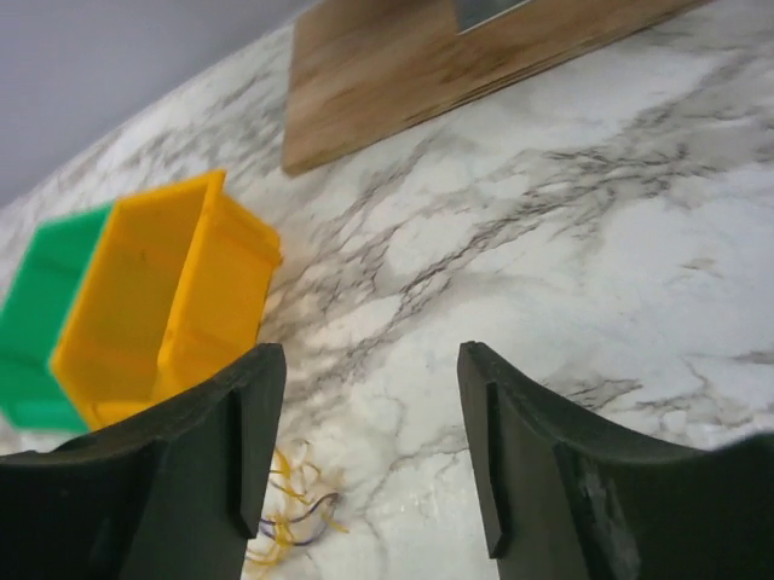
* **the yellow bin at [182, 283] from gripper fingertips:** 194 millimeters
